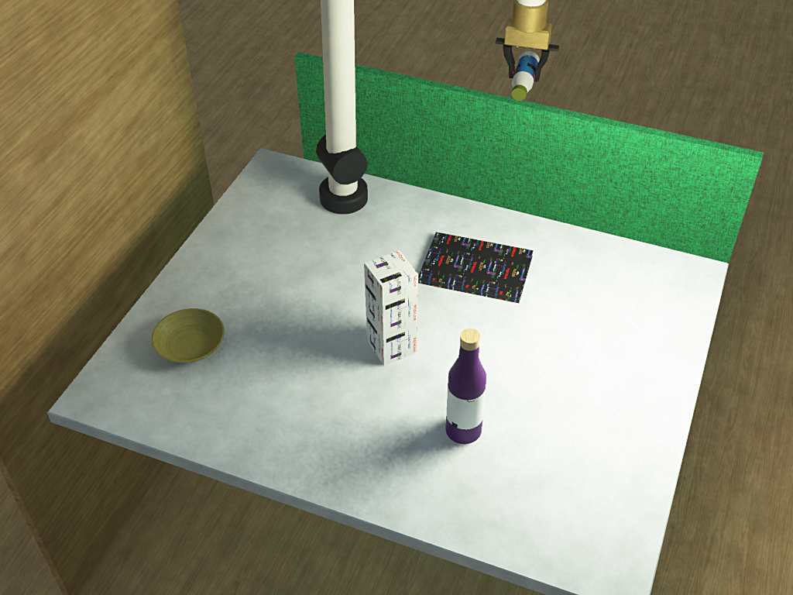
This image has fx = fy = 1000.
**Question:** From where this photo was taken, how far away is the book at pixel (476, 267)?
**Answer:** roughly 1.90 metres

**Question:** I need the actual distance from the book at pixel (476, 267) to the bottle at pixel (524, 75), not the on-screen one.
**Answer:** roughly 0.44 metres

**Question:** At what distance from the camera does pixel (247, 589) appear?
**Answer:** roughly 2.28 metres

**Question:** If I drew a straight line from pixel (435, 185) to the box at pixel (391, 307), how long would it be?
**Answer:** roughly 0.77 metres

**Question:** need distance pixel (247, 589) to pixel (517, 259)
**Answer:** roughly 1.01 metres

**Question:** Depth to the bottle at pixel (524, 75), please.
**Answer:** roughly 2.05 metres

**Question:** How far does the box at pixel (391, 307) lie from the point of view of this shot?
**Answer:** roughly 1.65 metres

